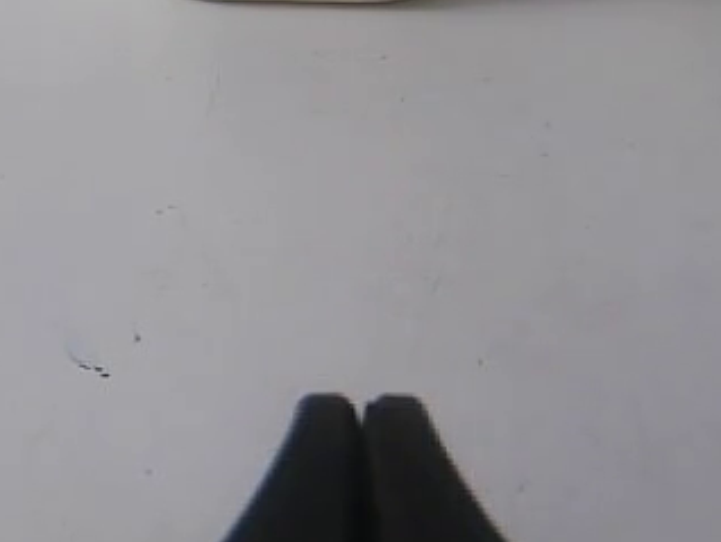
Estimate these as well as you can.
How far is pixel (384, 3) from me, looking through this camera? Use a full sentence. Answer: The distance from the camera to pixel (384, 3) is 49.1 cm.
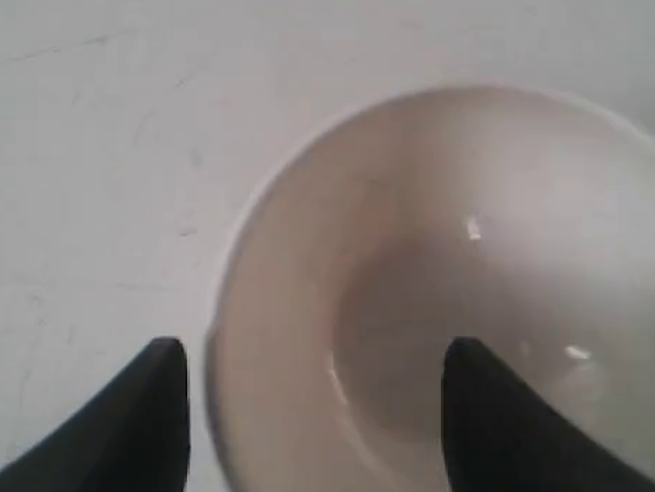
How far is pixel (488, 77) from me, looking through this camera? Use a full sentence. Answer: The distance from the camera to pixel (488, 77) is 21.3 cm.
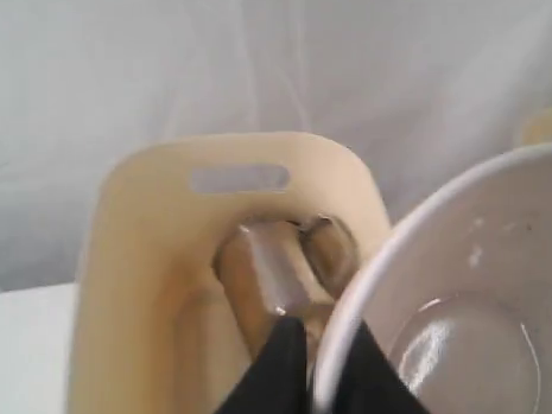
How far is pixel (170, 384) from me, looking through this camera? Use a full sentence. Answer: The distance from the camera to pixel (170, 384) is 44.4 cm.
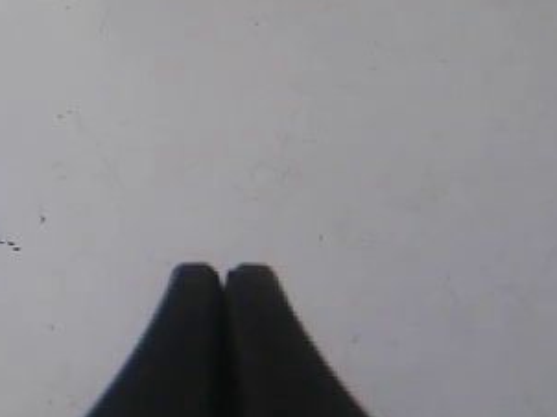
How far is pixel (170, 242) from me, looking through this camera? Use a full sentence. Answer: The distance from the camera to pixel (170, 242) is 33.0 cm.
